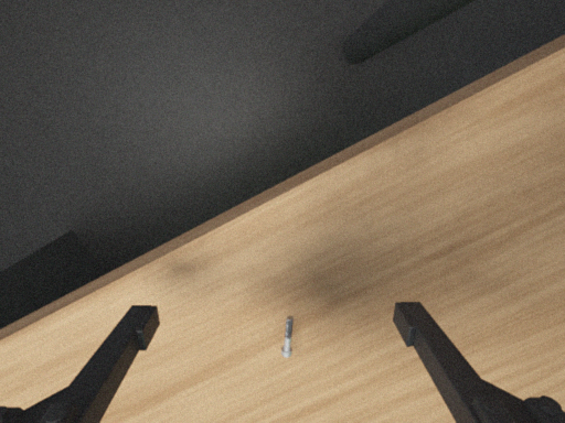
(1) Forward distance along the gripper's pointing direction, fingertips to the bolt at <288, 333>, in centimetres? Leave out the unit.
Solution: 3.4
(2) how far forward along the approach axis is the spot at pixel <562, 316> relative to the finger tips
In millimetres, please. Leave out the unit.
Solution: 46
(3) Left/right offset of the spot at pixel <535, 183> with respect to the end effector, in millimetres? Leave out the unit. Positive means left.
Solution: -135
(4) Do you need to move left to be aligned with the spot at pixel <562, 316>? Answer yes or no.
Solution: No
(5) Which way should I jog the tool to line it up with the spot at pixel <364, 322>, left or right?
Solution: right
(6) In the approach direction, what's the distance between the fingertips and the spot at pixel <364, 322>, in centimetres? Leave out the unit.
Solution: 4.1
